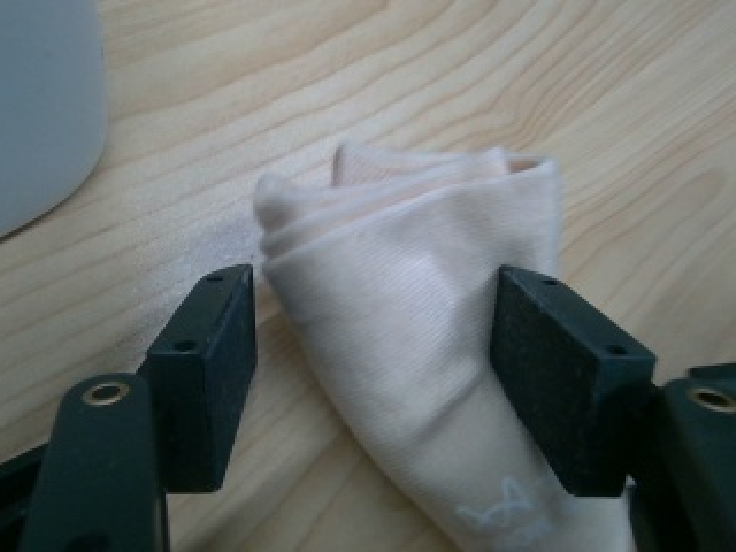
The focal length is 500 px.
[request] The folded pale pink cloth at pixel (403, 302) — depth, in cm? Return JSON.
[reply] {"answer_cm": 8.8}
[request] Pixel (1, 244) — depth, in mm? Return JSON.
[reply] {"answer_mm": 102}
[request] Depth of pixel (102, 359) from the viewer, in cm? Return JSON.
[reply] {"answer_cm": 9.9}
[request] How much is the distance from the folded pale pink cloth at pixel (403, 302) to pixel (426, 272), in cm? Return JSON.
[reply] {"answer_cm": 0.7}
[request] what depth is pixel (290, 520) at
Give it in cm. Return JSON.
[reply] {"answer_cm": 9.6}
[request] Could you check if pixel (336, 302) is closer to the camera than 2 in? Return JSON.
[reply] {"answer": false}
